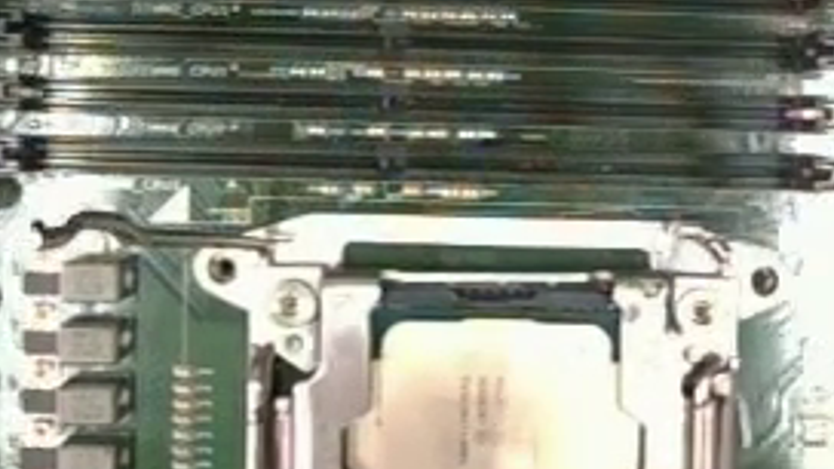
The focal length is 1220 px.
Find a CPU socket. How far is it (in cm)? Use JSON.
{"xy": [510, 387], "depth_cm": 20.5}
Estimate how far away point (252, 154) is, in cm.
21.1
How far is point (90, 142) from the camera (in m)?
0.21
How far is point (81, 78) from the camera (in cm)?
20.8
